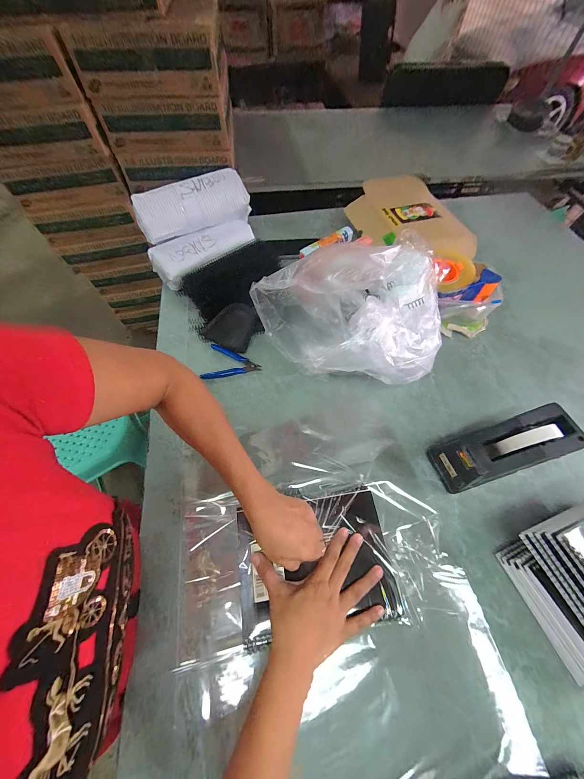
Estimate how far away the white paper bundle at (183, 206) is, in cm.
68.9
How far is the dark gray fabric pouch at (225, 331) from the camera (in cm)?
62.9
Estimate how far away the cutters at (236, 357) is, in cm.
59.5
